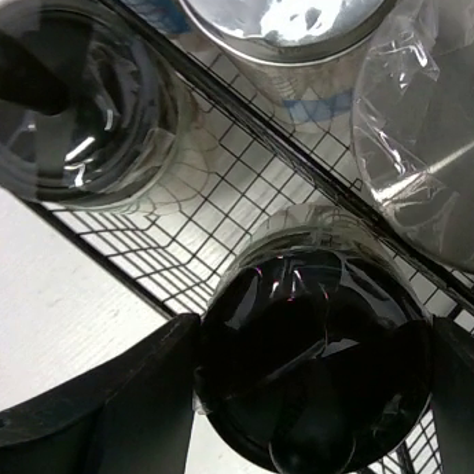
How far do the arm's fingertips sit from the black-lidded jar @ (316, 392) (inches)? 1.3 in.
